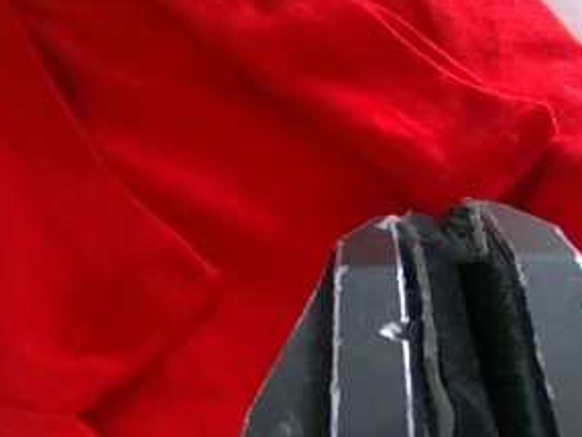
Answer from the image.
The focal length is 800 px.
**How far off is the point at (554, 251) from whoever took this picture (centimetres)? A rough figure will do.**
7 centimetres or so.

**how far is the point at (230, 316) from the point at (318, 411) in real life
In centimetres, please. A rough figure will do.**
Looks like 13 centimetres.

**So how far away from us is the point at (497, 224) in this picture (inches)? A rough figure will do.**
About 3 inches from the camera.

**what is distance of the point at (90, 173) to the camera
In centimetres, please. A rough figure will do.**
About 21 centimetres from the camera.

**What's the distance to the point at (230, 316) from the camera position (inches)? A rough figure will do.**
Looks like 8 inches.

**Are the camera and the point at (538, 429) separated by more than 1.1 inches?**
yes

